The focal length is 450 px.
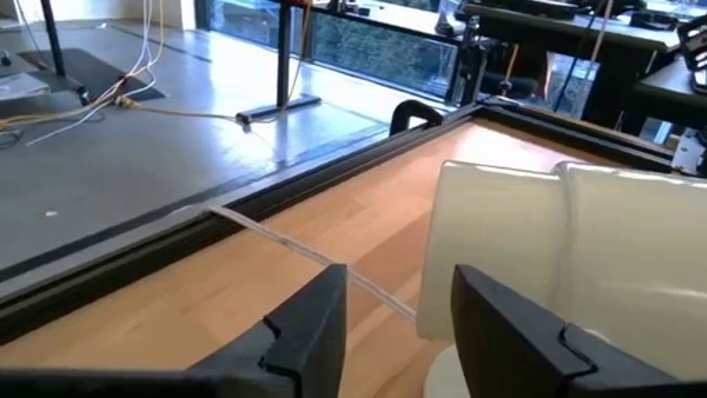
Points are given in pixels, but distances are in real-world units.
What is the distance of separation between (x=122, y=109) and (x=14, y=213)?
130.3 cm

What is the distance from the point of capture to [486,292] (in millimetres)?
86

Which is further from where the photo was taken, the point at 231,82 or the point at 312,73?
the point at 312,73

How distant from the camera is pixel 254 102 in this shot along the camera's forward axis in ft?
11.268

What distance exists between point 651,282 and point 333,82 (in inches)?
163.50

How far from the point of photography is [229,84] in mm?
3716

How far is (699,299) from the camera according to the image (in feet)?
0.497

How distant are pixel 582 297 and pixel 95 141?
113.43 inches

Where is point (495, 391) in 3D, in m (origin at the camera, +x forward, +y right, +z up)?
(0.078, 0.025, -0.034)

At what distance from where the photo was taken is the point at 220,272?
0.330m

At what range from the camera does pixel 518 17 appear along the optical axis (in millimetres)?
1068

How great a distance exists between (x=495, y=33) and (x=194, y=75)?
327.9 cm

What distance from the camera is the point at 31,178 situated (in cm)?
214.5

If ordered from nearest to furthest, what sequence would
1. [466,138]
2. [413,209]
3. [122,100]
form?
[413,209]
[466,138]
[122,100]

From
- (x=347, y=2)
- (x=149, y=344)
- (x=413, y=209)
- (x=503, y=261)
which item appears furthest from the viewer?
(x=347, y=2)

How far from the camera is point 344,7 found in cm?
248.8

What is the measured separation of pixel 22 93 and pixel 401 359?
3419 millimetres

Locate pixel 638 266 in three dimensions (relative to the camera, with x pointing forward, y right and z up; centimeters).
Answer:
(15.9, 10.3, -2.4)

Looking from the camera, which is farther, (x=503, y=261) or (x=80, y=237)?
(x=80, y=237)

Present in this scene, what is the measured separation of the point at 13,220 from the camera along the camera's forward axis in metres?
1.850

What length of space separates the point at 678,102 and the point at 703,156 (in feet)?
1.208

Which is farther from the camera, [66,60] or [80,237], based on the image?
[66,60]

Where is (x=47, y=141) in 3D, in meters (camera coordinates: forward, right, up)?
(2.489, -1.703, 0.318)
